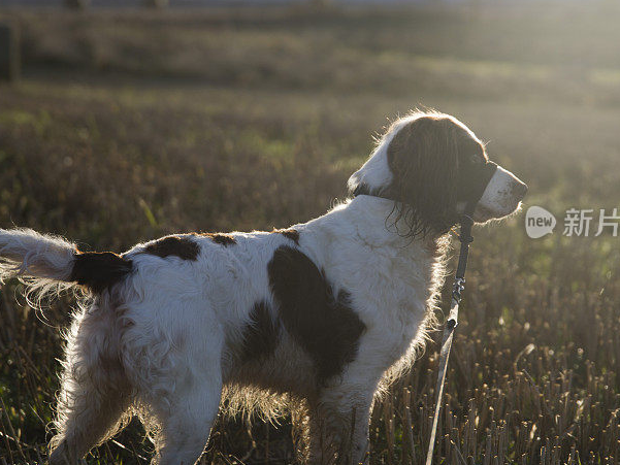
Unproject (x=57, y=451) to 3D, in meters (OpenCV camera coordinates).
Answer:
(-1.05, 0.91, 2.95)

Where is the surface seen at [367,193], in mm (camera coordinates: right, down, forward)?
(276, -187, 3283)

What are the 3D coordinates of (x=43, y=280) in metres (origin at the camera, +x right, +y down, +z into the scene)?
(-1.06, 0.19, 2.81)

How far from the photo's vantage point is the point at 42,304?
4.93 m

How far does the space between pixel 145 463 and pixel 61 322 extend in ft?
4.40

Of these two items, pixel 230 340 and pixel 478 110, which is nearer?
pixel 230 340

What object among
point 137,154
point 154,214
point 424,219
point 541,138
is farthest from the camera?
point 541,138

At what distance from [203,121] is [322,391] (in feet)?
35.2

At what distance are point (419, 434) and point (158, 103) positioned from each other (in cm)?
1401

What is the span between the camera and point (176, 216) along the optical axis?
6.16m

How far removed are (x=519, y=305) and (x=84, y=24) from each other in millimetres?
29614

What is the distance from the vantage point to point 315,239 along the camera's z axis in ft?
10.4

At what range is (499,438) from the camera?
9.74 feet

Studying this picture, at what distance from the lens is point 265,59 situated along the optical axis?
90.1 feet

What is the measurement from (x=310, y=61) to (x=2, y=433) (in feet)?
84.4

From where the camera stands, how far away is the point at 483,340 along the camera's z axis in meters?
4.32

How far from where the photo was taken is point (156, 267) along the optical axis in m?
2.73

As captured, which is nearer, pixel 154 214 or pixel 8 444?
pixel 8 444

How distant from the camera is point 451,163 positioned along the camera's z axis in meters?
3.17

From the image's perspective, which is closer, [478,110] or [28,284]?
[28,284]

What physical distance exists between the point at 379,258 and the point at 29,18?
1273 inches

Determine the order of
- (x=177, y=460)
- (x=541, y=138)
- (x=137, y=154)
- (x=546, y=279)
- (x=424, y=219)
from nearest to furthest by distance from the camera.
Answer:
(x=177, y=460) < (x=424, y=219) < (x=546, y=279) < (x=137, y=154) < (x=541, y=138)

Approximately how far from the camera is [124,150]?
10.0 m
